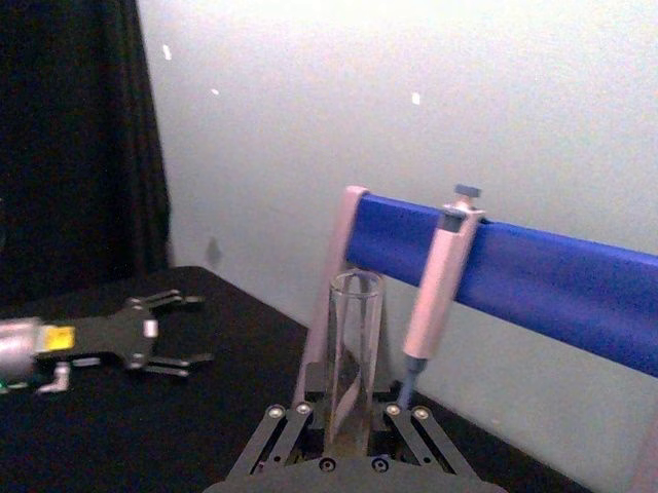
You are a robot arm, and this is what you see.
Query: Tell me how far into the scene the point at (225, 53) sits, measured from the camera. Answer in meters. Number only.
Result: 0.696
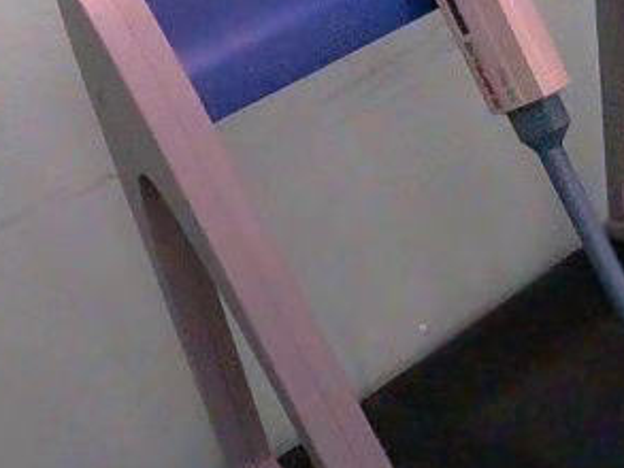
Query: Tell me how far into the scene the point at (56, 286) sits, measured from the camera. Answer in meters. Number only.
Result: 0.389
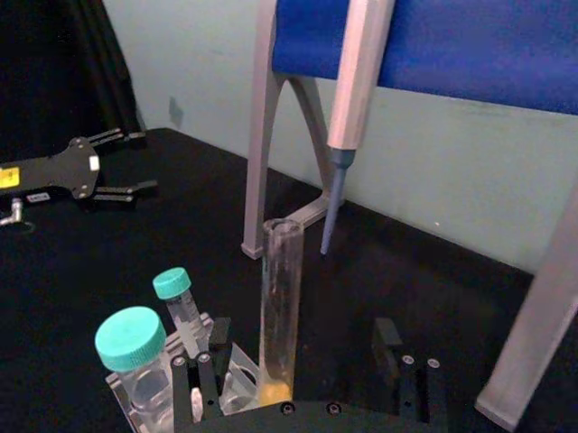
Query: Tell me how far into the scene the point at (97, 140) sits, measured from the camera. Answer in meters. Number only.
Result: 0.392
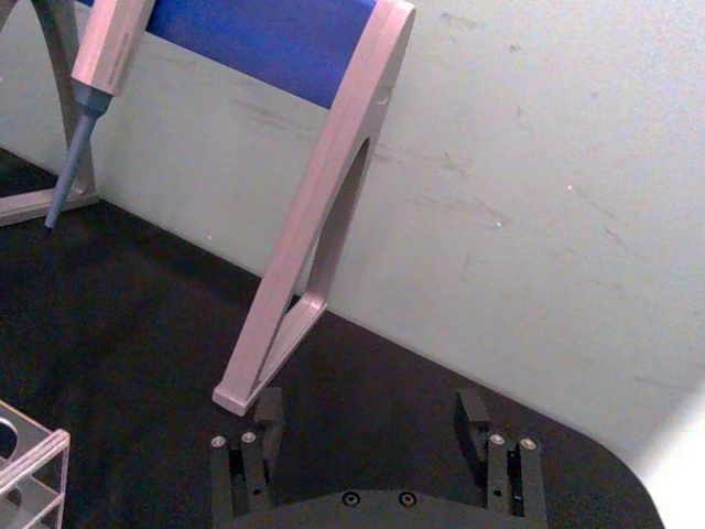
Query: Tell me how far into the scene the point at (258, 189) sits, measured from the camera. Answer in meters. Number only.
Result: 0.437
